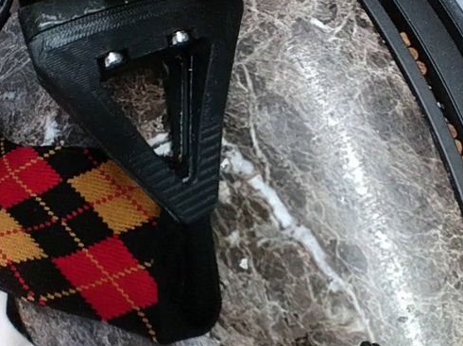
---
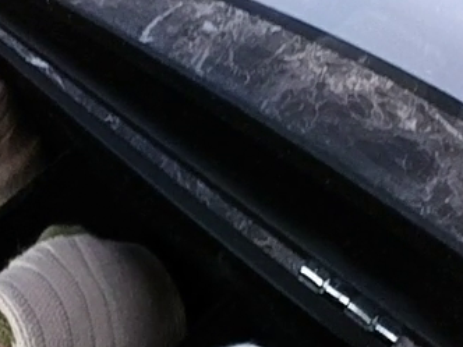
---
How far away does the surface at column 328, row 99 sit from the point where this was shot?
0.259 m

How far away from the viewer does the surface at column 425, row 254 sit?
0.102 m

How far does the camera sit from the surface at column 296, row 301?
0.113 m

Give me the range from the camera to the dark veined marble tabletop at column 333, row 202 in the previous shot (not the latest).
0.126 m

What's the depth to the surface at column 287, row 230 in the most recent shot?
0.118 m

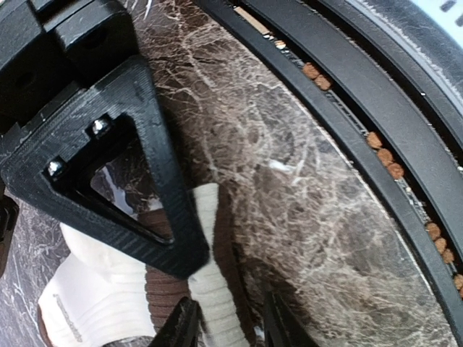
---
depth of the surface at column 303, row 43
0.107 m

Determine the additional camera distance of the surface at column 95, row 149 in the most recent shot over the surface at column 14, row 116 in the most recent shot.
0.025 m

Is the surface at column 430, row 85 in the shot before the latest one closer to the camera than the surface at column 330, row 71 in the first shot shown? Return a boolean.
false

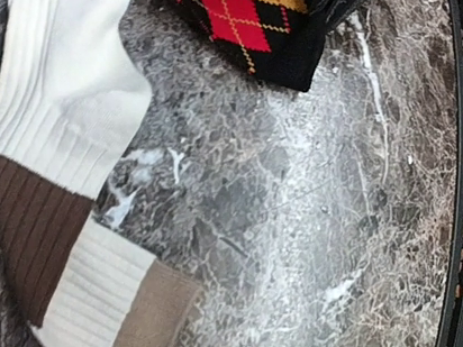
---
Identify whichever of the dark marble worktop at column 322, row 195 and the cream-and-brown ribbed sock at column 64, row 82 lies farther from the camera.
the dark marble worktop

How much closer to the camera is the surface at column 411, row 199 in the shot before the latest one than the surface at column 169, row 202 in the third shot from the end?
0.048 m

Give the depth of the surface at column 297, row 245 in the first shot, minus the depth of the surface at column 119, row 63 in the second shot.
-0.029 m

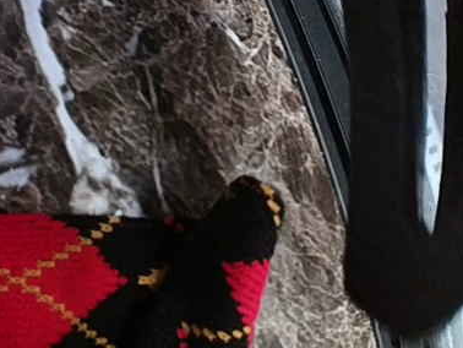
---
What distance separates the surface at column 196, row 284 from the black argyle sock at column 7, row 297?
0.042 m

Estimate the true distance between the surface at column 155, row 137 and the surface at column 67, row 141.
0.026 m

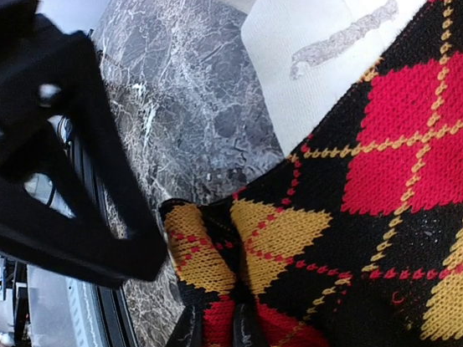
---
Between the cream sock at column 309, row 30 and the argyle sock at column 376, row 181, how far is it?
0.067 m

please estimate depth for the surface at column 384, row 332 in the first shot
0.115 m

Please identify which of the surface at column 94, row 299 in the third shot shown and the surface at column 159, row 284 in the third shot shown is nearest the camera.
the surface at column 159, row 284 in the third shot shown

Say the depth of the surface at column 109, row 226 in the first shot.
0.131 m

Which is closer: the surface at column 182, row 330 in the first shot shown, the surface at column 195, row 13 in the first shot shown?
the surface at column 195, row 13 in the first shot shown

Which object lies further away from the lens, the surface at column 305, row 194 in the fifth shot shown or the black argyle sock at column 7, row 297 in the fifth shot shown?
the surface at column 305, row 194 in the fifth shot shown

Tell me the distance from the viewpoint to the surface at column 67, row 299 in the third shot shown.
0.153 m

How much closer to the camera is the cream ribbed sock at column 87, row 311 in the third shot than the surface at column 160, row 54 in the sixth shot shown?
0.058 m

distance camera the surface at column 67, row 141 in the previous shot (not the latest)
0.100 m

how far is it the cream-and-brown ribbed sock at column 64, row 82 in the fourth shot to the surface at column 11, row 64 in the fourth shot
0.034 m

